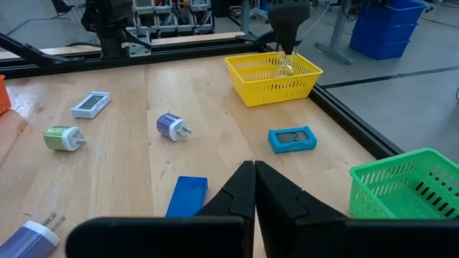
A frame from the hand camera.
1. From the camera's view, is it untrue that the purple plug-style adapter at [171, 127] is not to the right of the green plug-style adapter at [63, 138]?
(A) yes
(B) no
(A) yes
2. If the purple plug-style adapter at [171, 127] is towed to the right on screen, is it being pulled toward the green plug-style adapter at [63, 138]?
(A) no
(B) yes
(A) no
3. Gripper's trailing side when heading for the flat blue block at [187, 195], camera view: left or right?
(A) left
(B) right
(B) right
4. Would moving the gripper left in the camera's view bring it closer to the flat blue block at [187, 195]?
(A) no
(B) yes
(B) yes
